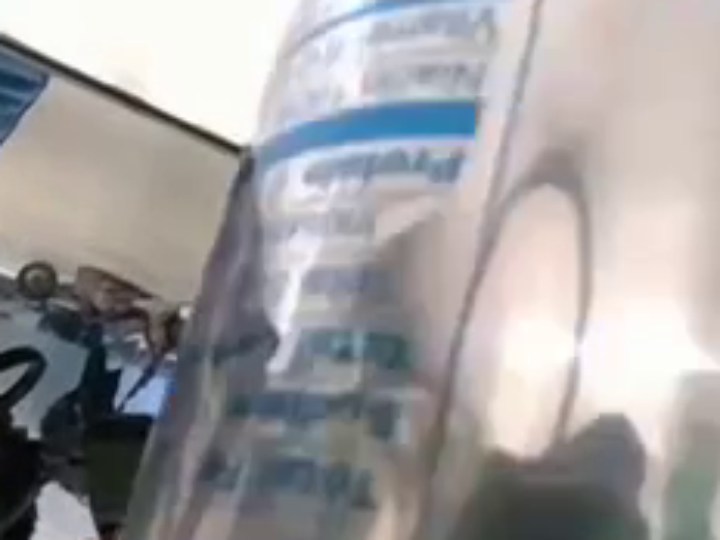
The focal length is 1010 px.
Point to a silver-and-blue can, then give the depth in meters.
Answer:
[566, 383], 0.059 meters

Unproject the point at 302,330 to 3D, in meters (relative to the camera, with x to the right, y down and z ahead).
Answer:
(-0.003, 0.004, 0.064)

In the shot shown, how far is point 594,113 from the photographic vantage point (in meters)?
0.064

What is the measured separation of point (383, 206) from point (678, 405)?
0.022m

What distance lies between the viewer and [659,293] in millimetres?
60

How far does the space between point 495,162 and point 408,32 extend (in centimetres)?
1.2

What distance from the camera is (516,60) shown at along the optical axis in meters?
0.066

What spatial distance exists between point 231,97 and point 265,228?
232mm

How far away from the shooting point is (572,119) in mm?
64

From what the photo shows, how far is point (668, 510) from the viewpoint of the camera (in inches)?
2.21

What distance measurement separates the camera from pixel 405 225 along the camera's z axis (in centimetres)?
6.4

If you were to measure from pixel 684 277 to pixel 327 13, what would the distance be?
0.107 feet

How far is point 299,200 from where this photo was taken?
0.225 feet

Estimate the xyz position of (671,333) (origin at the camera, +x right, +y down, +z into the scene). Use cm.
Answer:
(1.9, 0.4, 5.9)

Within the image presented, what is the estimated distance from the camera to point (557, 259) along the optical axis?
6.1 cm
